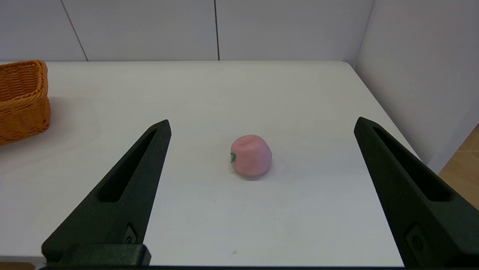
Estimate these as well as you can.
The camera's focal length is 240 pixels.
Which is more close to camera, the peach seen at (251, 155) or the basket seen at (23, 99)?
The peach.
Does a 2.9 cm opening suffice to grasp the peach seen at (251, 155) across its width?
No.
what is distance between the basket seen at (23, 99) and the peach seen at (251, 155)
40.1 cm.
